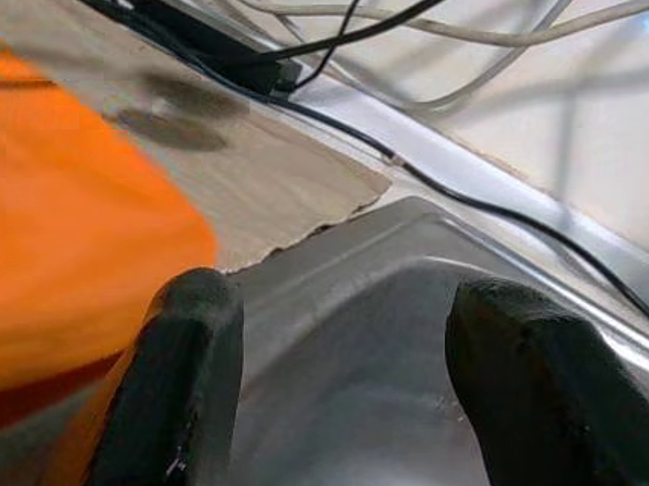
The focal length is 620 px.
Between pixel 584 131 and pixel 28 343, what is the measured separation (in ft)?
1.373

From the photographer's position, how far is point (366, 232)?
1.023 feet

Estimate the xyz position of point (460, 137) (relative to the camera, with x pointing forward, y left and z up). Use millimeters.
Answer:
(479, -106, 82)

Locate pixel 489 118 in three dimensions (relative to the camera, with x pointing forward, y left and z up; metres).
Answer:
(0.467, -0.125, 0.095)

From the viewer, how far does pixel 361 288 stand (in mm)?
261

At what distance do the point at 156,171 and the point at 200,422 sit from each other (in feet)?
0.553

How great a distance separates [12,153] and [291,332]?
107 mm

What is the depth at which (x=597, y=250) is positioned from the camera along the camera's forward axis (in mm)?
444

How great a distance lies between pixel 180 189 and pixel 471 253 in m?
0.193

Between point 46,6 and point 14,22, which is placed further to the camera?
point 46,6

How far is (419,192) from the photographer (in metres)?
0.440

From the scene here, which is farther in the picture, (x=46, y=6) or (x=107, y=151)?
(x=46, y=6)

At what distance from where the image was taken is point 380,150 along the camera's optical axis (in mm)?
462

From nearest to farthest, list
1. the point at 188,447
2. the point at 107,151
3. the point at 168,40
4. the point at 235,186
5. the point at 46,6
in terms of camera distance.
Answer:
the point at 188,447
the point at 107,151
the point at 235,186
the point at 46,6
the point at 168,40

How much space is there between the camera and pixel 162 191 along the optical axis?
0.211 metres

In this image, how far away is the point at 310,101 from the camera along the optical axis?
0.490 metres

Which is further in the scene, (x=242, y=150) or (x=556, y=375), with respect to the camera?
(x=242, y=150)

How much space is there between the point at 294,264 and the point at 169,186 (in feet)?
0.184

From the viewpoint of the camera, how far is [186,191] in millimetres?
247

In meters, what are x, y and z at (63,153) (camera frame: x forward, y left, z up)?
(0.205, 0.090, 0.031)

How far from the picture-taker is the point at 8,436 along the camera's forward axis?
101mm

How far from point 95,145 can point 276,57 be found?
259 millimetres

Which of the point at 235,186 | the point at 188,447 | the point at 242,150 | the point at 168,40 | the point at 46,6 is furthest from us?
the point at 168,40
